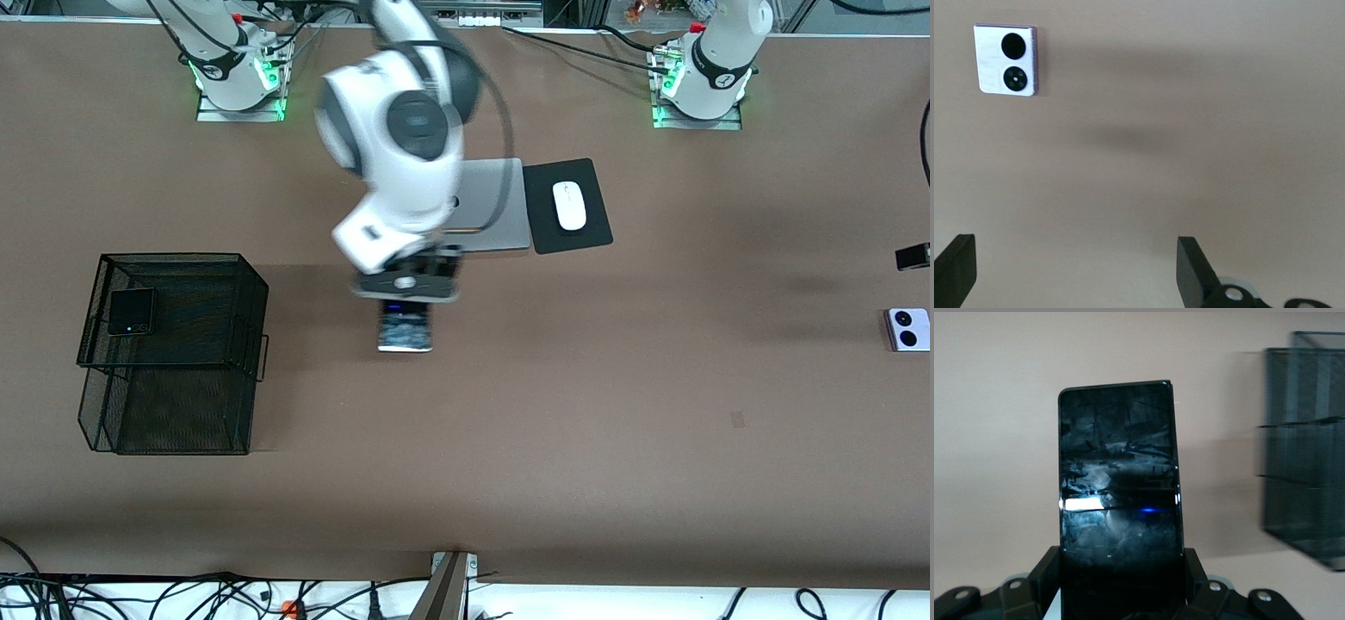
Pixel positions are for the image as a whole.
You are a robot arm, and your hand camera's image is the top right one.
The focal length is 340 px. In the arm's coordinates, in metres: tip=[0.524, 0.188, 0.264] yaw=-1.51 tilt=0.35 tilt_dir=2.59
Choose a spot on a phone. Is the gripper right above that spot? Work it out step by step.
Phone: at (1008, 59)
Where the gripper would land: (1135, 86)
Error right in the image ~ -0.150 m
Error up in the image ~ 0.032 m
Image right, in the arm's axes = (cos(yaw), sin(yaw)) = (cos(-1.51), sin(-1.51)) = (0.061, -0.998)
Image up, in the arm's axes = (-sin(yaw), cos(yaw)) = (0.998, 0.061)
Move = error right * image right + error up * image up = -0.150 * (0.061, -0.998) + 0.032 * (0.998, 0.061) = (0.023, 0.152) m
Goal = tip + move = (0.524, 0.188) + (0.023, 0.152) = (0.547, 0.340) m
Length of the move = sqrt(0.023**2 + 0.152**2) = 0.154 m
Lined up (within 0.02 m)? 0.154 >= 0.02, so no
